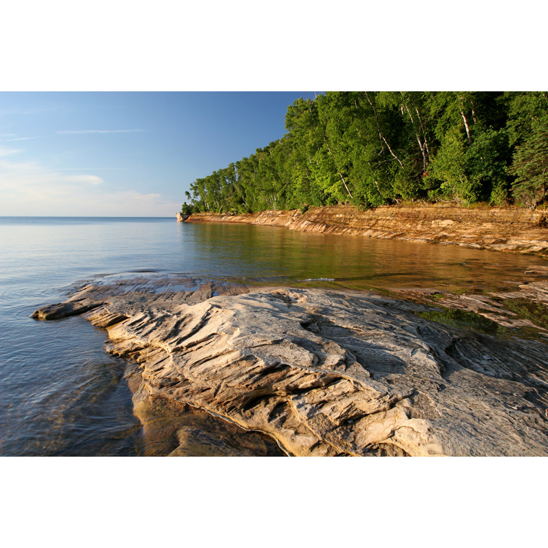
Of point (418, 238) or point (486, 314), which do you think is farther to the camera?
point (418, 238)

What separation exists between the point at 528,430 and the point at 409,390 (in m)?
1.54

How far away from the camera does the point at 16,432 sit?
4734 millimetres

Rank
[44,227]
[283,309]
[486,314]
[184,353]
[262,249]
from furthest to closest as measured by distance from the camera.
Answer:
[44,227]
[262,249]
[486,314]
[283,309]
[184,353]

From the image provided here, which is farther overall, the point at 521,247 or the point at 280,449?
the point at 521,247

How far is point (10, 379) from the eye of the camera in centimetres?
627

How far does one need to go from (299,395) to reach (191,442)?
6.01ft

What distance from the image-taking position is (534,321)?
895 cm

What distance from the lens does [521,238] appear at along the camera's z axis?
24469 mm

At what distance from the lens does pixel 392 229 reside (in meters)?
37.4

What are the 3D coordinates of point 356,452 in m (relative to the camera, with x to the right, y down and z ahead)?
(1.17, 2.53, 4.11)

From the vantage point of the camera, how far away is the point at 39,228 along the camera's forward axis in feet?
228

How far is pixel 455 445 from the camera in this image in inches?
147

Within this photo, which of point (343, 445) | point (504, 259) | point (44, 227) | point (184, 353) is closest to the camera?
point (343, 445)

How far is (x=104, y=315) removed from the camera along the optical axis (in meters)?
9.43

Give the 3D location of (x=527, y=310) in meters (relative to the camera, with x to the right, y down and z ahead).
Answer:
(8.63, 1.25, 9.91)

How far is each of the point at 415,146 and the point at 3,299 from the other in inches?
1658

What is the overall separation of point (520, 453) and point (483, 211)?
31.6 m

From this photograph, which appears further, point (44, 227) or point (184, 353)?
point (44, 227)

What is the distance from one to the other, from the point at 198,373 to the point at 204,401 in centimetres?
55

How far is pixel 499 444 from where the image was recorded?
3.80 m

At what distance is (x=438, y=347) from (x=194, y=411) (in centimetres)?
533

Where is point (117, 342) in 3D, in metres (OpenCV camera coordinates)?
(-4.21, 1.84, 7.85)
